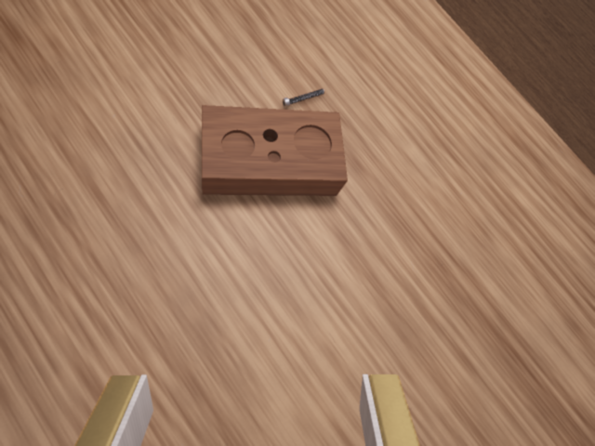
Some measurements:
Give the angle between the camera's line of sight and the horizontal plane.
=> about 67°
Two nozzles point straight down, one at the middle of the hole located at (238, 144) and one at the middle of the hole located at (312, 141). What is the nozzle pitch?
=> about 64 mm
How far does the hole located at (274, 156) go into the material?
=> about 5 mm
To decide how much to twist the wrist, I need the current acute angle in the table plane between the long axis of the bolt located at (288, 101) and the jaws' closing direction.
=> about 26°
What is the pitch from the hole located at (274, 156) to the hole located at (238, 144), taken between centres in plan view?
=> about 31 mm
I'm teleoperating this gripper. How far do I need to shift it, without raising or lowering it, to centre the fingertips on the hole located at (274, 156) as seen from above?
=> about 176 mm
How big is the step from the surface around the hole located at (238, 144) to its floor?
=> about 5 mm
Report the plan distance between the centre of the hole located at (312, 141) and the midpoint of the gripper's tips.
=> about 201 mm
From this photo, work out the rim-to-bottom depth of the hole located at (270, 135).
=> about 13 mm
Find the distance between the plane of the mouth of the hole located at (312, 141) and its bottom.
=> about 4 mm
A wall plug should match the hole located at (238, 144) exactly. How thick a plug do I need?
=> about 28 mm
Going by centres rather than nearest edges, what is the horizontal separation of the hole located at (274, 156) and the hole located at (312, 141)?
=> about 38 mm
